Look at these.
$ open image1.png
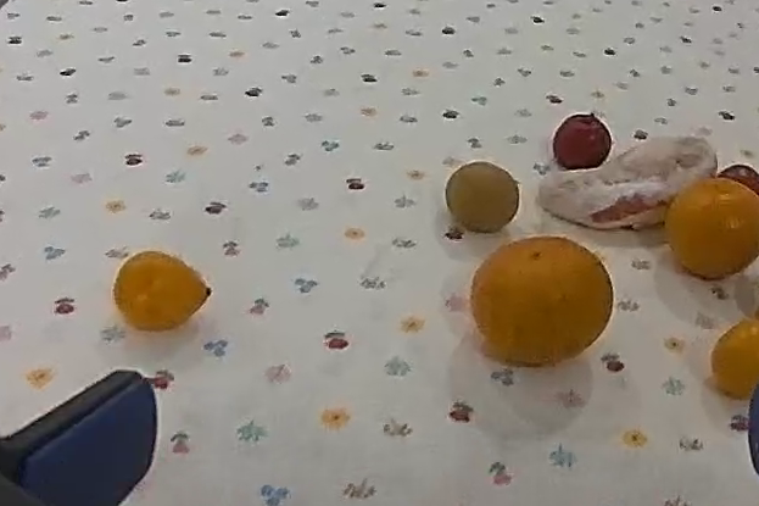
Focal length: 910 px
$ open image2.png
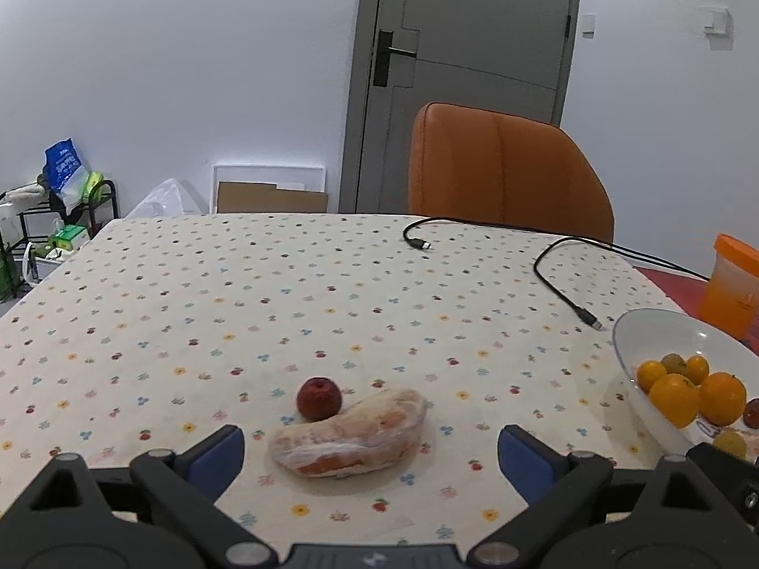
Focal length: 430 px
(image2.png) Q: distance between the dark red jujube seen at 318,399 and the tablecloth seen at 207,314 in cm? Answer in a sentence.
Between the dark red jujube seen at 318,399 and the tablecloth seen at 207,314, the distance is 13.6 cm.
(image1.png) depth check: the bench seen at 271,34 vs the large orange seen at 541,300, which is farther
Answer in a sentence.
Out of the bench seen at 271,34 and the large orange seen at 541,300, the one further from the camera is the bench.
